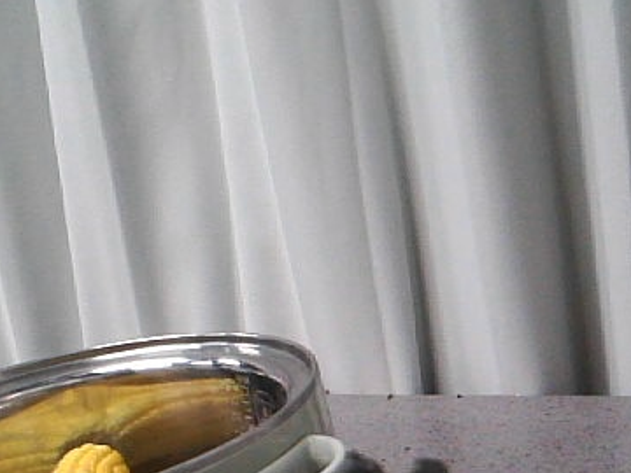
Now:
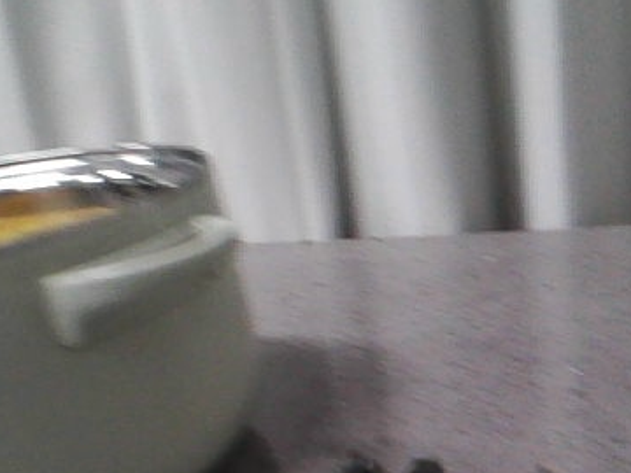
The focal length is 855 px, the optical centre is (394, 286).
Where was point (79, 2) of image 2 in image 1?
[186, 164]
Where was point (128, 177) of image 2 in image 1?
[237, 364]
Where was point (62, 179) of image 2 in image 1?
[175, 361]
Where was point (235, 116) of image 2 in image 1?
[326, 274]
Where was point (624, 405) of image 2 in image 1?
out of view
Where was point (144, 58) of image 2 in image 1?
[243, 217]
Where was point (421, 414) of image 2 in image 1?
out of view
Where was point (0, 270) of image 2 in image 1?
out of view
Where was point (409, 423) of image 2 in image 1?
out of view
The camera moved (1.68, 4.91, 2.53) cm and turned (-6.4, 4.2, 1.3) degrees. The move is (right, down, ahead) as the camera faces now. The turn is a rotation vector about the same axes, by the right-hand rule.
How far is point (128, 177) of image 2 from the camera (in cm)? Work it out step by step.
In image 1: (237, 364)
Lens distortion: small
With the camera's turn undone = (237, 364) rotated by (6.4, -4.2, -1.3) degrees = (173, 273)
Parallax in y = 273 − 177 = 96 px
Pixels from centre = 273 − 286 = -13 px
Depth = (focal length × move down − pixels from centre × move ahead) / parallax = (855 × 4.91 − (-13) × 2.53) / 96 = (4198.05 − (-32.89)) / 96 = 4230.94 / 96 = 44.1 cm
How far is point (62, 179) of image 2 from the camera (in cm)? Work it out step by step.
In image 1: (175, 361)
Lens distortion: small
With the camera's turn undone = (175, 361) rotated by (6.4, -4.2, -1.3) degrees = (108, 272)
Parallax in y = 272 − 179 = 93 px
Pixels from centre = 272 − 286 = -14 px
Depth = (focal length × move down − pixels from centre × move ahead) / parallax = (855 × 4.91 − (-14) × 2.53) / 93 = (4198.05 − (-35.42)) / 93 = 4233.47 / 93 = 45.5 cm
